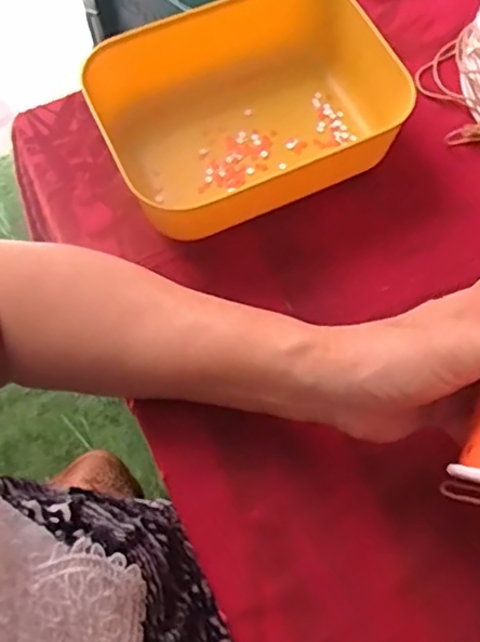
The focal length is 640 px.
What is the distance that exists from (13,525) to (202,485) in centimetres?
11.3

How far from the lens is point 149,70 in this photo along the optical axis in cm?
44.4

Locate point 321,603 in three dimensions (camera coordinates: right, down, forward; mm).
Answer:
(43, 150, 339)

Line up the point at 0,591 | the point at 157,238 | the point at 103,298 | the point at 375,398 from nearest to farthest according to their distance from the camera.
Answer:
1. the point at 0,591
2. the point at 375,398
3. the point at 103,298
4. the point at 157,238

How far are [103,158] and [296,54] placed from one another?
16.3 centimetres

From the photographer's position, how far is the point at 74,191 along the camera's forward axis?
1.449 ft

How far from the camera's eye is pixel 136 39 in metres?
0.42

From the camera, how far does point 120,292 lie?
1.109ft

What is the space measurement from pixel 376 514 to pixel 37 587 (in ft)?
0.60

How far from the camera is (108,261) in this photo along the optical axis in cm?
34.9

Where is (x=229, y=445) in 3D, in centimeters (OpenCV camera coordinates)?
(-0.6, 7.1, 36.6)

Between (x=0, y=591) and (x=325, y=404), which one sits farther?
(x=325, y=404)

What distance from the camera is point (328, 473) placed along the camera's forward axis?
36.2 cm

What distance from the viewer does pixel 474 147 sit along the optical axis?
44.4 cm

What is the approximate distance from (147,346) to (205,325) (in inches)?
1.24

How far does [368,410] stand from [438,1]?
1.238ft

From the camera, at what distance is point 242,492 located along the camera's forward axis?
1.180ft

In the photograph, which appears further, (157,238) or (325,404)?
(157,238)

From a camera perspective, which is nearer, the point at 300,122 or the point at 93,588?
the point at 93,588

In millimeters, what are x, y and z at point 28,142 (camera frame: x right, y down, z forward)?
(-151, -128, 458)

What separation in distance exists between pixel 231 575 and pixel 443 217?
0.874 ft

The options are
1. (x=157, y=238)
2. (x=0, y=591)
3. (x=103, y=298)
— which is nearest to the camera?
(x=0, y=591)

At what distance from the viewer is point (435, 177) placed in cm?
44.1
